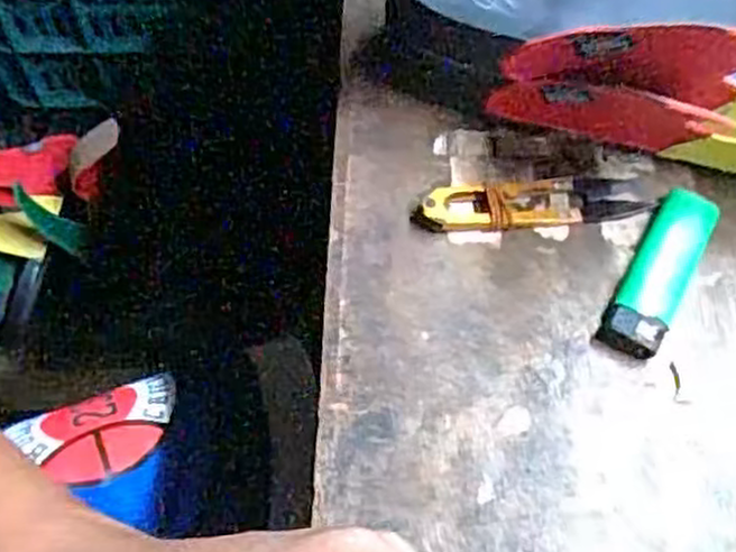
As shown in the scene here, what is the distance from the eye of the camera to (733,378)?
1.106 ft

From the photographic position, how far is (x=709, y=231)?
1.194ft

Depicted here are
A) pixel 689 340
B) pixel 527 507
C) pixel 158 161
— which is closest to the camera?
pixel 527 507

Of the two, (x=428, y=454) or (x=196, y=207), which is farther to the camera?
(x=196, y=207)

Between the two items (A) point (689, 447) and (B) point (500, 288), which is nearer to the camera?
(A) point (689, 447)

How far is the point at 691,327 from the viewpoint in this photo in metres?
0.345

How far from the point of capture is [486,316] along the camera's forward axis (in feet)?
1.147

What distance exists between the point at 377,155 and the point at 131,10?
501mm

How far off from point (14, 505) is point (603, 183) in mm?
269

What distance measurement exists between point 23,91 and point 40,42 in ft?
0.265

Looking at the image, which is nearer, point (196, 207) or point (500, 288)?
point (500, 288)

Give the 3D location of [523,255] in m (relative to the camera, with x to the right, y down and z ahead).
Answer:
(0.067, -0.009, 0.363)

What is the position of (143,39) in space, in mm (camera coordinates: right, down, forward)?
(-216, -227, 820)

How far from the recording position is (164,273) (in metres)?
0.825

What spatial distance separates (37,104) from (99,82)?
0.081m

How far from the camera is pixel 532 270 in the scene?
14.15 inches

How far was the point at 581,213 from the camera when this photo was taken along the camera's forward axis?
14.62 inches

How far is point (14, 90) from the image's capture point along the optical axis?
878mm

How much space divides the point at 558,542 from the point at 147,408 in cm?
25.7

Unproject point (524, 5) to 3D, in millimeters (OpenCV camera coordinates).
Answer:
(70, -122, 379)

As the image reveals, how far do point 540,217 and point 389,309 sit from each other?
7.9 cm

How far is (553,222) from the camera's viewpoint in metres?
0.368

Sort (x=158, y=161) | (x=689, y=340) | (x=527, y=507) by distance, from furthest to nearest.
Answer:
(x=158, y=161) → (x=689, y=340) → (x=527, y=507)
